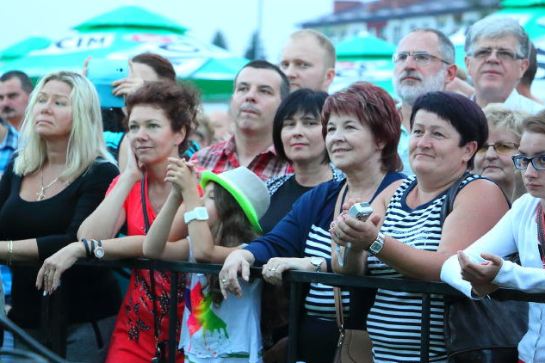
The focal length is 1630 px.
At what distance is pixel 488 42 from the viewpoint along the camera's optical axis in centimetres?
1070

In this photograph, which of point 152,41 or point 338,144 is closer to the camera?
point 338,144

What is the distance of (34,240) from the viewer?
836cm

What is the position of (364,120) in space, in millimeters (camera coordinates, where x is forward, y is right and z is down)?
(7423, 418, -276)

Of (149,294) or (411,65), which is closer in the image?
(149,294)

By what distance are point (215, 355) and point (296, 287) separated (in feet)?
2.67

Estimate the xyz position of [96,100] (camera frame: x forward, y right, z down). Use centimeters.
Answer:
(944, -102, -47)

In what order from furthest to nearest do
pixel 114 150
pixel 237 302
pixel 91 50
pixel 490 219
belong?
1. pixel 91 50
2. pixel 114 150
3. pixel 237 302
4. pixel 490 219

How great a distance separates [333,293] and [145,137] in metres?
1.96

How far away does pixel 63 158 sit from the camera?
9204 mm

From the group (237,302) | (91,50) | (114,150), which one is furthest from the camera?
(91,50)

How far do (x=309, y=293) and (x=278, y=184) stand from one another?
5.06 ft

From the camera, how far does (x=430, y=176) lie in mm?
6755

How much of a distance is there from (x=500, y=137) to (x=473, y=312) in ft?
7.79

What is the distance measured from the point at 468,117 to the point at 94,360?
2764 millimetres

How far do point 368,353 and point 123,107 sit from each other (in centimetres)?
357

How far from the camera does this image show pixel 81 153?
900cm

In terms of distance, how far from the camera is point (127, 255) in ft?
26.2

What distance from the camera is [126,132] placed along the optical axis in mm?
10106

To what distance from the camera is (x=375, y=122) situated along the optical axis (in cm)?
742

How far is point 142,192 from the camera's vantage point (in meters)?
8.66

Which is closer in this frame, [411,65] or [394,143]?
[394,143]

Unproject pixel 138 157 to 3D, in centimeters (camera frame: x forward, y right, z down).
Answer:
(868, -71, -13)
